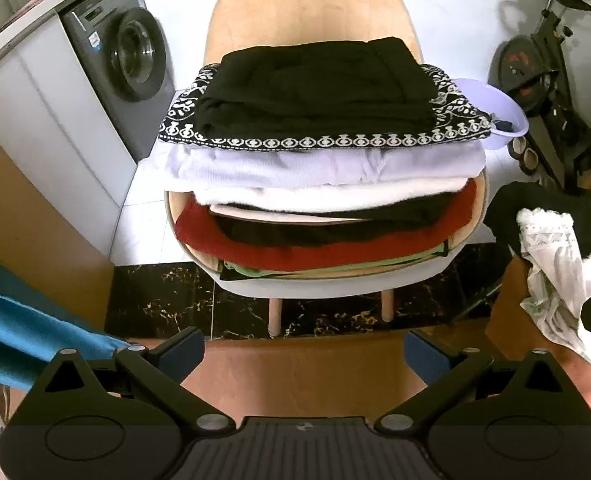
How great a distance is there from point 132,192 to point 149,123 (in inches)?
13.95

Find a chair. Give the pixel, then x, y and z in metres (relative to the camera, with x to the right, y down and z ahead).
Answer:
(345, 287), at (0.082, 0.077, 0.512)

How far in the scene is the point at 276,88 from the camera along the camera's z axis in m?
0.360

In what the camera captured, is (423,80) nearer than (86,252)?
Yes

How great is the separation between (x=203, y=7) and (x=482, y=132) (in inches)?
56.68

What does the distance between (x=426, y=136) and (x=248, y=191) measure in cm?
24.2

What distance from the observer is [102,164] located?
1010mm

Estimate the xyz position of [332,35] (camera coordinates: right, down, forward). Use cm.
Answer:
(6.8, -39.7, 51.3)

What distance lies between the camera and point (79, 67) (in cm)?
79.4

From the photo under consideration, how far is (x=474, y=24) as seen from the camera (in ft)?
3.841

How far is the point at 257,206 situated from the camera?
1.414 feet

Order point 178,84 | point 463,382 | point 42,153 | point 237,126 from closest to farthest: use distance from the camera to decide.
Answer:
point 463,382 → point 237,126 → point 42,153 → point 178,84

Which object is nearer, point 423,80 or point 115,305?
point 423,80

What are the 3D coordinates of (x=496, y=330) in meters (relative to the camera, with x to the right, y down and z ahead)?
(0.353, 0.154, 0.454)

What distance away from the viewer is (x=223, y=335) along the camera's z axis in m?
0.870

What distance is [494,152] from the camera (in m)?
1.303

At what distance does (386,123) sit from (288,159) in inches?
5.13

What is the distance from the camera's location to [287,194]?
1.346ft
